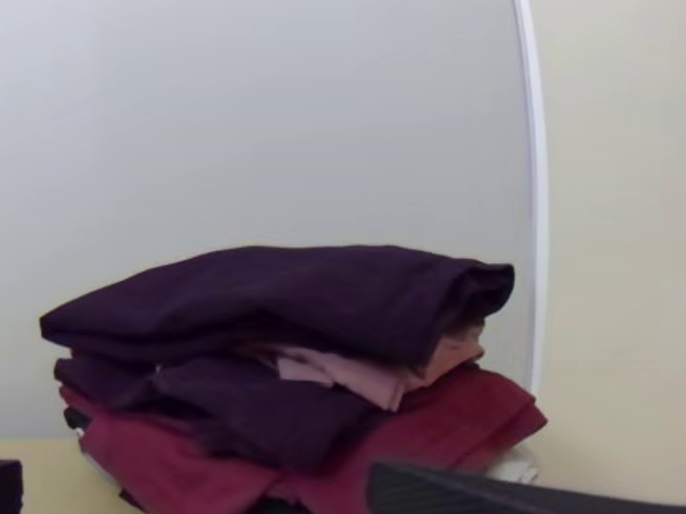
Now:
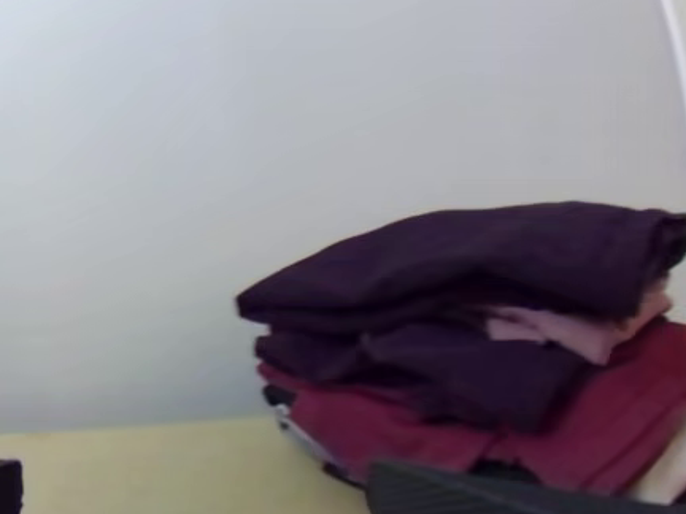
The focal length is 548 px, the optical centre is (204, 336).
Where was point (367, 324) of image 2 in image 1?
[160, 355]
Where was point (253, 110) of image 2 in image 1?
[88, 131]
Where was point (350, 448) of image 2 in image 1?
[135, 477]
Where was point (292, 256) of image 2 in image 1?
[110, 280]
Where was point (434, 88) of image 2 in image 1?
[273, 124]
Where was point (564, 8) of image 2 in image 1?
[424, 58]
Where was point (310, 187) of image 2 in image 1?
[134, 213]
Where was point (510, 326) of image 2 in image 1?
[299, 366]
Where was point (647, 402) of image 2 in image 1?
[440, 449]
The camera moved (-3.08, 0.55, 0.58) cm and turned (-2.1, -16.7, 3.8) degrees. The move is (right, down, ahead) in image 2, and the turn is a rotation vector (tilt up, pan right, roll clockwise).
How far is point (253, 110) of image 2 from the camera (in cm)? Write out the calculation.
In image 1: (88, 131)
Lens distortion: too large to triangulate
Depth ≈ 57.1 cm
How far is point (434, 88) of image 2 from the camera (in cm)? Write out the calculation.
In image 1: (273, 124)
Lens distortion: too large to triangulate
Depth ≈ 53.1 cm
